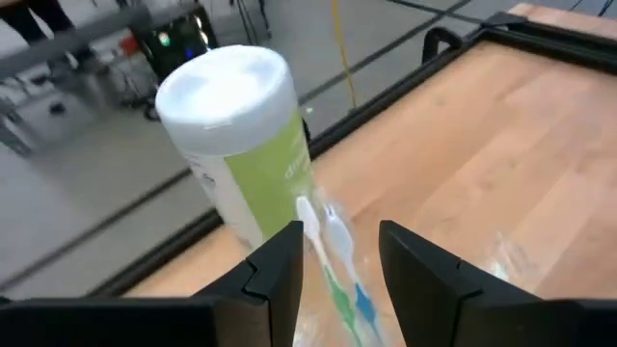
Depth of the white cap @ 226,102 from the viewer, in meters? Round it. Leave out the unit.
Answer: 0.22
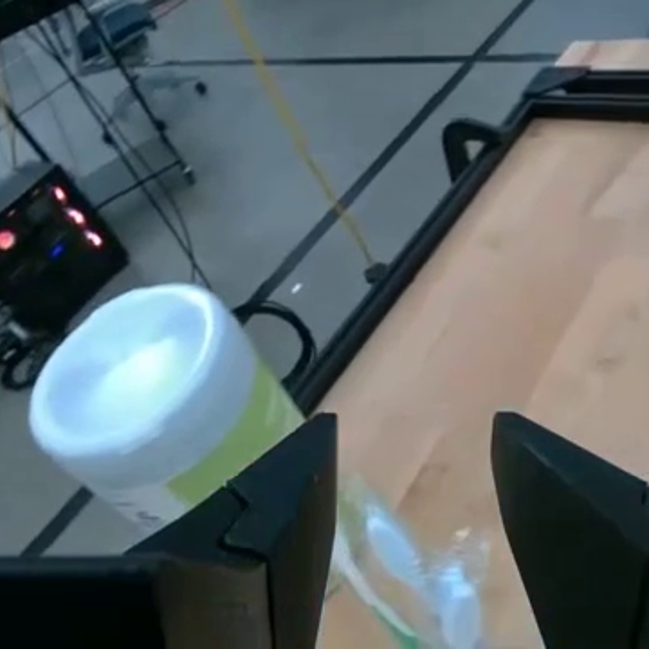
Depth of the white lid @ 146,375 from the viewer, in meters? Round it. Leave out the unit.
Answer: 0.26
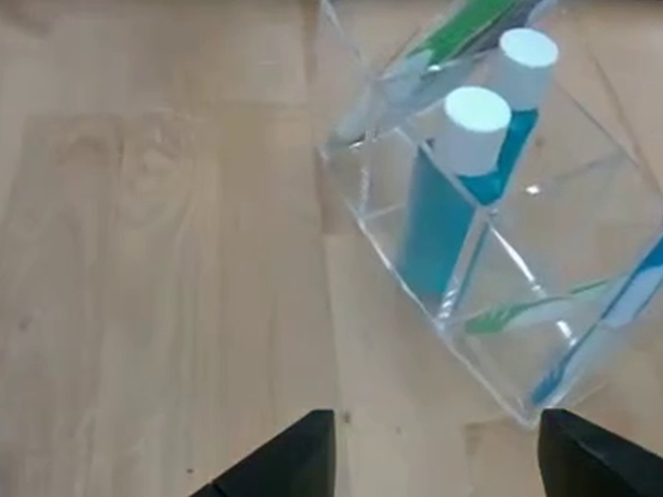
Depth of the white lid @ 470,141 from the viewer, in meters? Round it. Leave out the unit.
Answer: 0.19
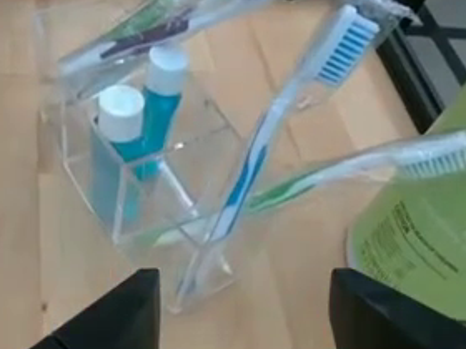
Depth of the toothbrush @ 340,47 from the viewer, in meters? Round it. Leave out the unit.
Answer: 0.19
